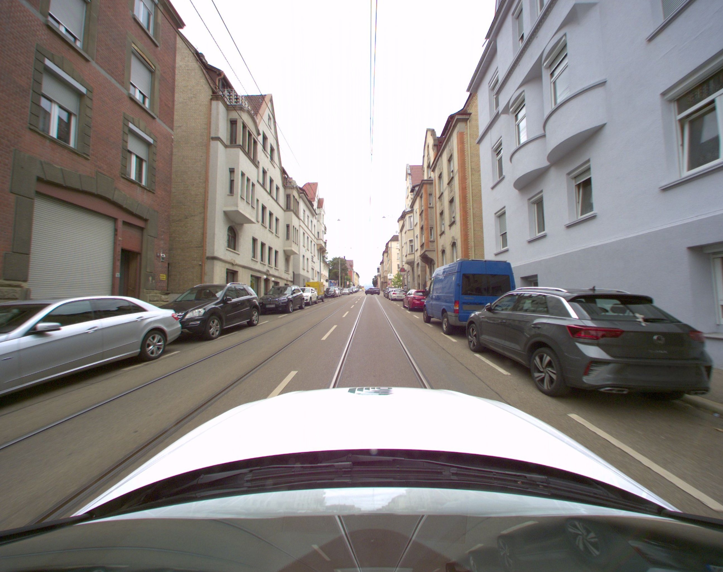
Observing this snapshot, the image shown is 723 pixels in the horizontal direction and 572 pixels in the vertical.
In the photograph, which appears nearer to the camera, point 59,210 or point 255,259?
point 59,210

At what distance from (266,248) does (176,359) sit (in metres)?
18.9

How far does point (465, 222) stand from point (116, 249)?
17.3m

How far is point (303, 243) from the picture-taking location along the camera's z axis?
3757 cm

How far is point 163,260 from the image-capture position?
11.9 meters

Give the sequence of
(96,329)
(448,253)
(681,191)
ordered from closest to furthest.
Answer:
(96,329), (681,191), (448,253)

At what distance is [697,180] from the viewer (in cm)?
496

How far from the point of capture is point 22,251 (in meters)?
6.95

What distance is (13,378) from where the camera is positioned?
3.65 m

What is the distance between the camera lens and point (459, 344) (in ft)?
23.4

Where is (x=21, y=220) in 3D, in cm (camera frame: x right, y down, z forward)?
(-886, -163, 696)

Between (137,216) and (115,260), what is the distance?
77.0 inches

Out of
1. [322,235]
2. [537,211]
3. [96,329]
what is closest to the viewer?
[96,329]

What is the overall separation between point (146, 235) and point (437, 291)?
11759mm

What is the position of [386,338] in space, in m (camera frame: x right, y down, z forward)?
(0.60, 1.57, 8.02)

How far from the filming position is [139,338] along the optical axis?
18.3 feet

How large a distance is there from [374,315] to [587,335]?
1151cm

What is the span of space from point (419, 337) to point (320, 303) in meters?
20.0

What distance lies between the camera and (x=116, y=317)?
521 centimetres

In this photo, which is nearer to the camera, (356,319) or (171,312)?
(171,312)

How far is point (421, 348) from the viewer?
21.9 feet

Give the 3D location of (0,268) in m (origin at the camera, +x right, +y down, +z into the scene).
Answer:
(-8.86, -0.39, 6.55)

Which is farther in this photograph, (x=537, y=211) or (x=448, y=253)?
(x=448, y=253)
